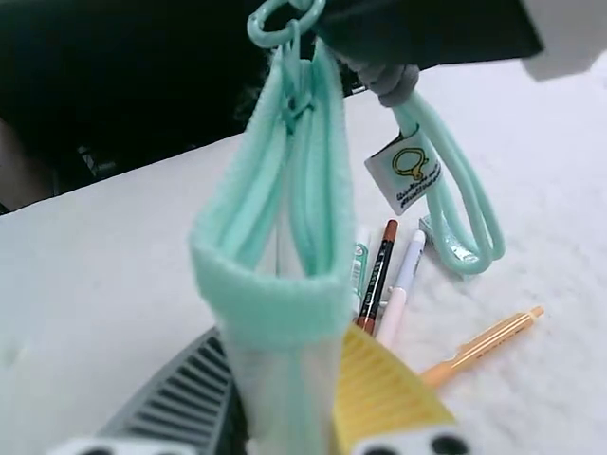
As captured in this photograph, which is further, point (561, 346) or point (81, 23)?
point (81, 23)

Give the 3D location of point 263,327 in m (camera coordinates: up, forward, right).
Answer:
(-0.028, 0.121, -0.012)

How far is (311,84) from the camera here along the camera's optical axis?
0.169 meters

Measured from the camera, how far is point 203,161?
468mm

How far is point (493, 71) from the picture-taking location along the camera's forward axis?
50.8cm

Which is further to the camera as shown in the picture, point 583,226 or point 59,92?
point 59,92

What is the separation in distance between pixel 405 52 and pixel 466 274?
224 millimetres

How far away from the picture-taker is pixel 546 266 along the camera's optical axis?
0.304 metres

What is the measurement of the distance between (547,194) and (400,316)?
0.174 m

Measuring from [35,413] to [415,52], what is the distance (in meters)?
0.320

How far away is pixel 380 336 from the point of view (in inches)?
11.10

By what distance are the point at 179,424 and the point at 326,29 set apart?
12.1 centimetres

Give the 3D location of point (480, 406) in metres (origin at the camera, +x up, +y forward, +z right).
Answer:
(-0.102, 0.245, 0.100)

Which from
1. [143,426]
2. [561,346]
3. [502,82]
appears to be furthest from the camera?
[502,82]

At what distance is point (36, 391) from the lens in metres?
0.298

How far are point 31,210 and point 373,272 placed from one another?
0.366 m

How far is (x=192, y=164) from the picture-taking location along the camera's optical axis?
0.467 metres

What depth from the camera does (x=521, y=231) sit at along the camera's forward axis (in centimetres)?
33.1

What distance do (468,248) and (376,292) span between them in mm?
69

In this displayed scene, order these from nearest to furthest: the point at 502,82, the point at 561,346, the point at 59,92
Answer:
the point at 561,346, the point at 502,82, the point at 59,92

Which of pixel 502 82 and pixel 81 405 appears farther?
pixel 502 82

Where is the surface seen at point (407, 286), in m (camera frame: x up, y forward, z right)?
(-0.042, 0.304, 0.073)

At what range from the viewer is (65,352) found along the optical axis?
318 mm
